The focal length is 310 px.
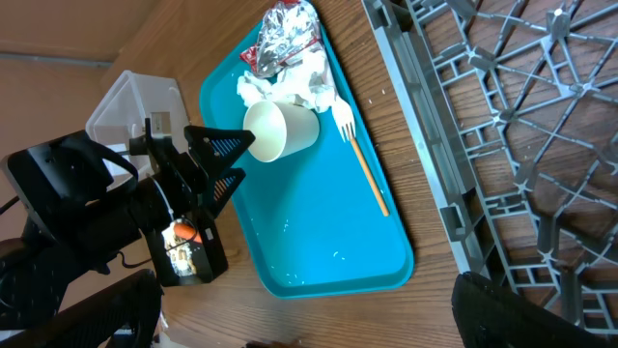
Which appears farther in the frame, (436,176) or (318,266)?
(318,266)

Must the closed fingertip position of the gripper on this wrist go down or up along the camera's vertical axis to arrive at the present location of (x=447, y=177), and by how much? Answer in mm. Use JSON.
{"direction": "up", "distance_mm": 31}

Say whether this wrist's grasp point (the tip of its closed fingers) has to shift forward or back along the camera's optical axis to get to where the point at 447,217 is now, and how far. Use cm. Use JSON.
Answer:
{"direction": "forward", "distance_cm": 16.1}

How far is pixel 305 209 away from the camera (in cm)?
48.0

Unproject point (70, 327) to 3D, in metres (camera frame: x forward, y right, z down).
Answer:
(0.060, -0.046, 0.030)

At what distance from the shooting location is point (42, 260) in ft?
0.836

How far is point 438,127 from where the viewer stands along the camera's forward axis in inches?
11.12

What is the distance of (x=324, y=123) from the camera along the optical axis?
1.412 feet

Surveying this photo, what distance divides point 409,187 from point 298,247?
0.702 feet

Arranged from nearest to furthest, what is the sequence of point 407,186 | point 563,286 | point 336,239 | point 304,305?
point 563,286 < point 407,186 < point 336,239 < point 304,305

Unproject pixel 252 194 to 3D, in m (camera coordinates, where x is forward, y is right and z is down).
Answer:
(0.554, -0.095, 0.039)

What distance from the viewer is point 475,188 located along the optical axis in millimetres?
308

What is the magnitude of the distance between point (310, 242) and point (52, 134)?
0.771 m

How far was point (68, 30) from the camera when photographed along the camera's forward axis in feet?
2.313

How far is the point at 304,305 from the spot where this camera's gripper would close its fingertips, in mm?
473

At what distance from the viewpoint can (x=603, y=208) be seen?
264 millimetres

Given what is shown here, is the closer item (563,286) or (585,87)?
(585,87)

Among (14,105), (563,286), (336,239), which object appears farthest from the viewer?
(14,105)

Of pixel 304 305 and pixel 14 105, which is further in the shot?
pixel 14 105

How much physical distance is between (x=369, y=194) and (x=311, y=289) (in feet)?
0.638

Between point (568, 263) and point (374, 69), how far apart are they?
276 mm

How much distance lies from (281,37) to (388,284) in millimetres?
346

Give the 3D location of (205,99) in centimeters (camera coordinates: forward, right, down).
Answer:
(58.3, -18.9, -13.7)

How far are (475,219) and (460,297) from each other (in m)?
0.231

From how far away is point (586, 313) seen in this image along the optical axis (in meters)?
0.278

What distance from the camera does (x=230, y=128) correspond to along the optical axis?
561 mm

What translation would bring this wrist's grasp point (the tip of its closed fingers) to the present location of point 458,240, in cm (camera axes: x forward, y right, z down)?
(15.9, 12.4, 2.0)
